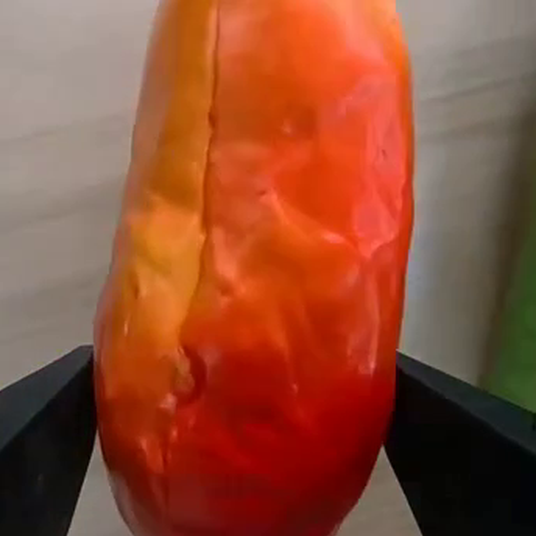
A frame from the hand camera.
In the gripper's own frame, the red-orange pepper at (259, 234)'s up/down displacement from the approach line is 3.6 cm up.
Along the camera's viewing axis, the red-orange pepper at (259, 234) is 7.7 cm out.
